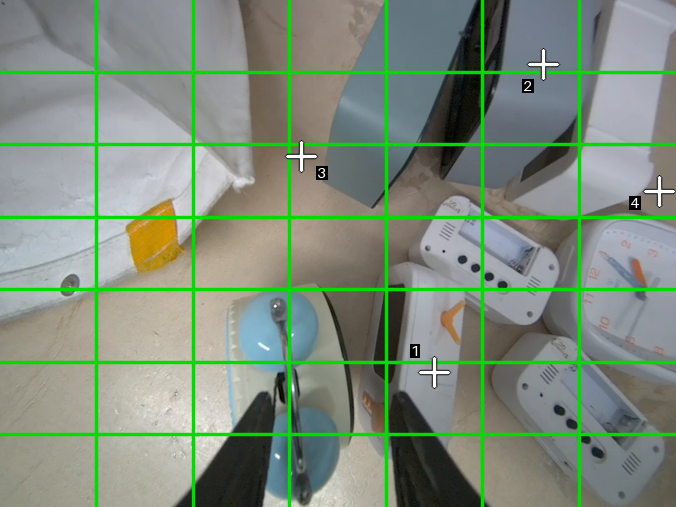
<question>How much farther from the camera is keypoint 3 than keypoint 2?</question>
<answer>The distance from the camera to keypoint 3 minus the distance to keypoint 2 comes out to 3.8 inches.</answer>
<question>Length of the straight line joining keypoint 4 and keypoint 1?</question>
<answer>The distance from keypoint 4 to keypoint 1 is 10.0 inches.</answer>
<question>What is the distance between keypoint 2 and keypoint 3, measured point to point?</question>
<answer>The segment joining keypoint 2 and keypoint 3 has a length of 6.3 inches.</answer>
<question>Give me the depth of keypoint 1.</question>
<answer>Keypoint 1 appears at a camera distance of 6.1 inches.</answer>
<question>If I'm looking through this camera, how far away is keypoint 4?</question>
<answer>Seen from the camera, keypoint 4 lies at a depth of 9.4 inches.</answer>
